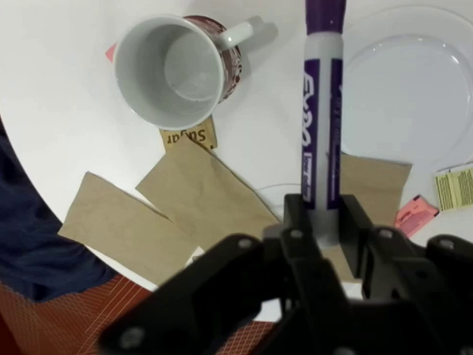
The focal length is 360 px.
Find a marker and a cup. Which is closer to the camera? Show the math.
Marker: pixel (323, 109), depth ~ 15.5 cm
Cup: pixel (169, 72), depth ~ 38.0 cm
Compare the depths: 15.5 < 38.0
Closer: marker
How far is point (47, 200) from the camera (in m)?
0.481
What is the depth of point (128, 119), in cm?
41.6
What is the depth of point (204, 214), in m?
0.455
